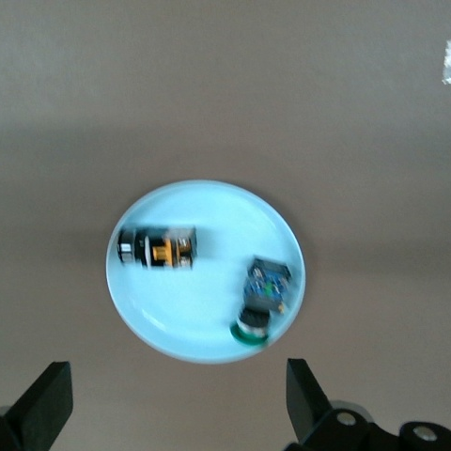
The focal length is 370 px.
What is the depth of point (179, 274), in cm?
35.3
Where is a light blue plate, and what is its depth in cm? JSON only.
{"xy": [180, 309], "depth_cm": 36.5}
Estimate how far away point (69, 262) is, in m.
0.36
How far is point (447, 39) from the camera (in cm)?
27.2
